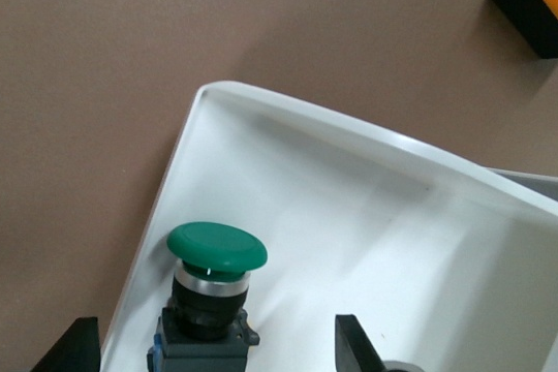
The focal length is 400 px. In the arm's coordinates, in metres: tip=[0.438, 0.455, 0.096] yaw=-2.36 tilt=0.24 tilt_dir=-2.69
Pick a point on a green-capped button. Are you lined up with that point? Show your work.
Green-capped button: at (209, 321)
Going straight down, the gripper lands at: (216, 322)
Offset right in the picture ≈ -0.006 m
Offset up in the picture ≈ 0.012 m
Picture right, in the arm's axes = (cos(yaw), sin(yaw)) = (cos(-2.36), sin(-2.36)) = (-0.710, -0.704)
Picture up, in the arm's axes = (-sin(yaw), cos(yaw)) = (0.704, -0.710)
Move = offset right × picture right + offset up × picture up = -0.006 × (-0.710, -0.704) + 0.012 × (0.704, -0.710) = (0.013, -0.004) m
Goal = tip + move = (0.438, 0.455) + (0.013, -0.004) = (0.451, 0.451) m
Distance to move = √(0.013² + (-0.004)²) = 0.014 m
Lined up (within 0.02 m)? 0.014 < 0.02, so yes
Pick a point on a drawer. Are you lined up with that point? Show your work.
Drawer: at (343, 130)
Going straight down, the gripper lands at: (216, 322)
Offset right in the picture ≈ 0.041 m
Offset up in the picture ≈ 0.079 m
Picture right, in the arm's axes = (cos(yaw), sin(yaw)) = (cos(-2.36), sin(-2.36)) = (-0.710, -0.704)
Picture up, in the arm's axes = (-sin(yaw), cos(yaw)) = (0.704, -0.710)
Move = offset right × picture right + offset up × picture up = 0.041 × (-0.710, -0.704) + 0.079 × (0.704, -0.710) = (0.027, -0.085) m
Goal = tip + move = (0.438, 0.455) + (0.027, -0.085) = (0.465, 0.370) m
Distance to move = √(0.027² + (-0.085)²) = 0.089 m
Lined up (within 0.02 m)? 0.089 ≥ 0.02, so no
